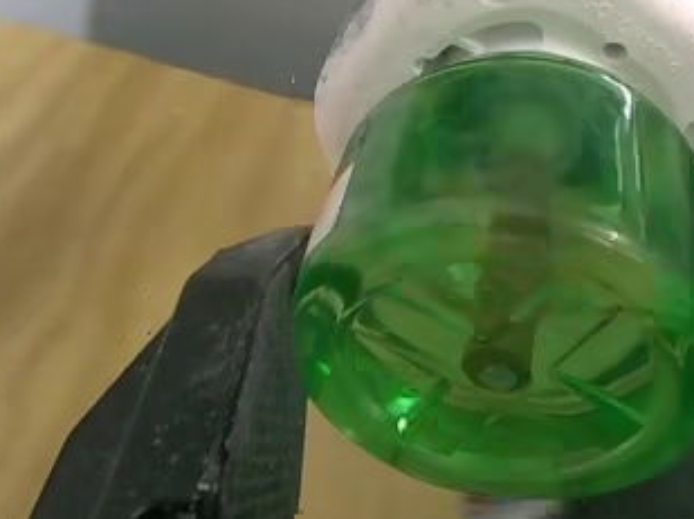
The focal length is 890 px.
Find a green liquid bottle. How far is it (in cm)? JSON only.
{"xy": [510, 320], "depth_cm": 7.7}
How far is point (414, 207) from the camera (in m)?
0.075
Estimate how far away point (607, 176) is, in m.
0.077
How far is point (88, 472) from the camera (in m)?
0.061
